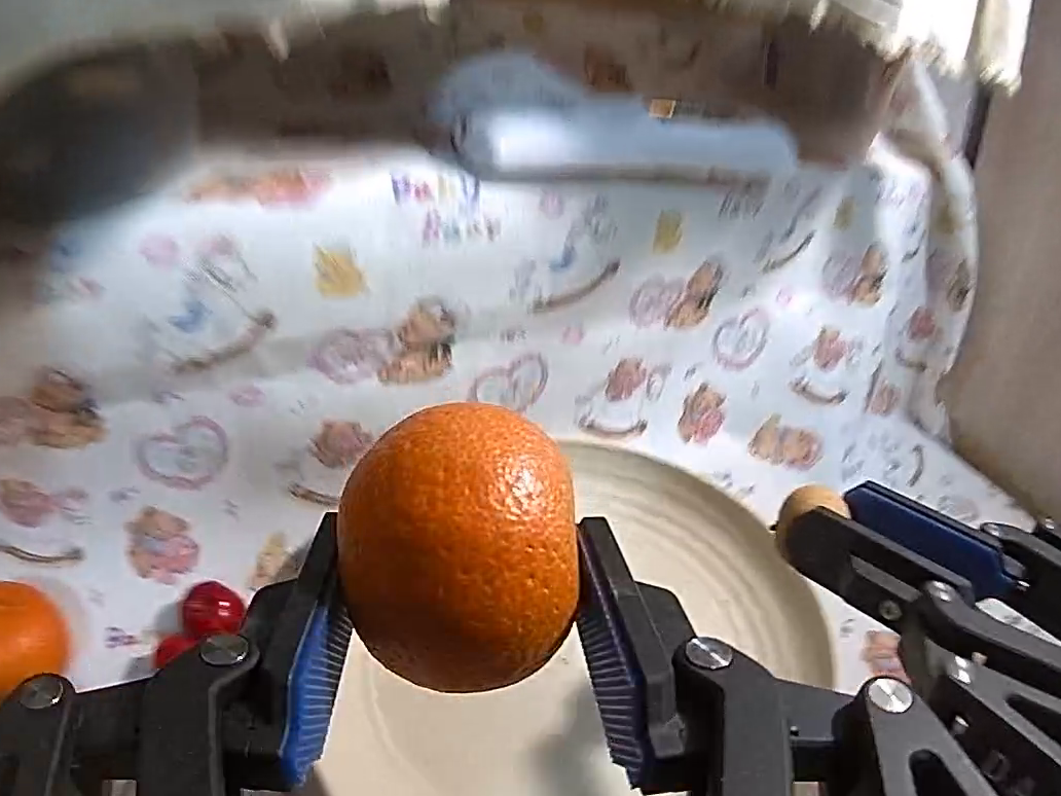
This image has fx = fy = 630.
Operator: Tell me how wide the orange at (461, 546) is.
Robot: About 3.8 cm, judging by the image.
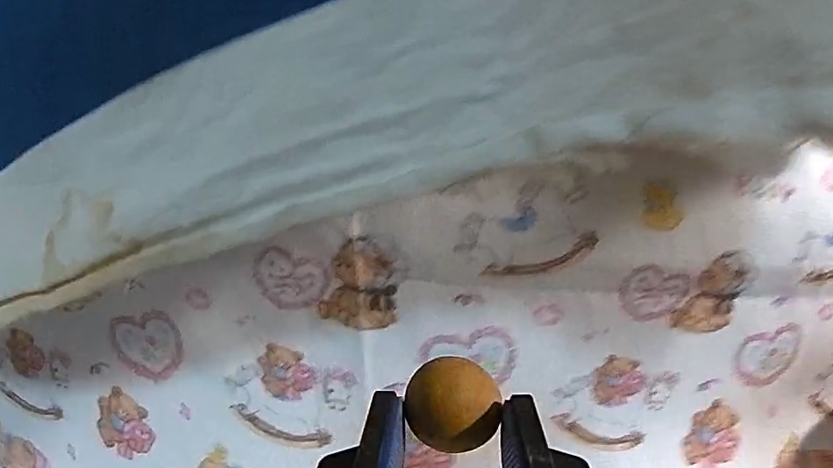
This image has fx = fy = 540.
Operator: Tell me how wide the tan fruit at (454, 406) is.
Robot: About 2.2 cm, judging by the image.
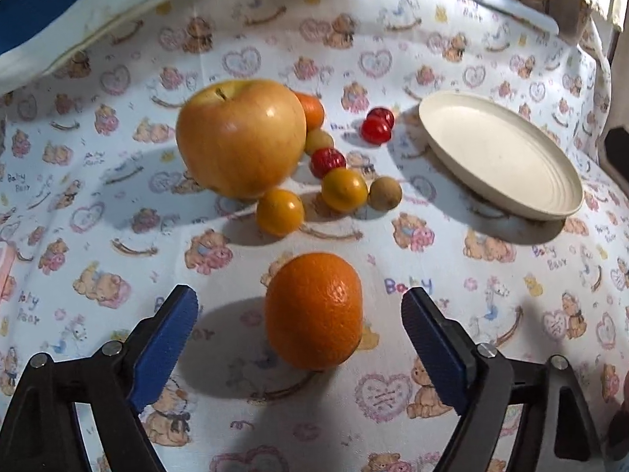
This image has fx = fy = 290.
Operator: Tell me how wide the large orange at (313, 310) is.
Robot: About 3.8 cm, judging by the image.
